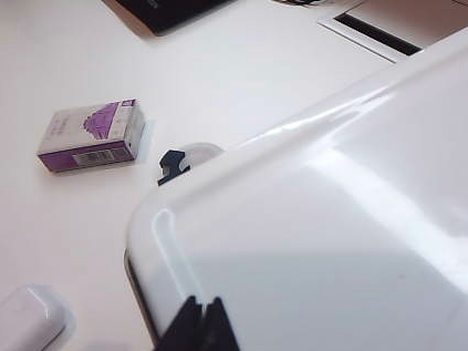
The earphone case at (13, 334) relative to the end effector axis, up/down, as seen from the wrist camera?
A) up by 174 mm
B) down by 174 mm
Answer: B)
Estimate the distance between the fingertips and the small black clip at (168, 162).
A) 287 mm
B) 181 mm
C) 455 mm
Answer: A)
tcp to the white-and-purple box at (91, 135) along the approach axis, how far
A) 278 mm
B) 500 mm
C) 899 mm
Answer: A)
How far is the earphone case at (13, 334) displaced sideways from the gripper fingers?
A) right by 131 mm
B) left by 131 mm
Answer: B)
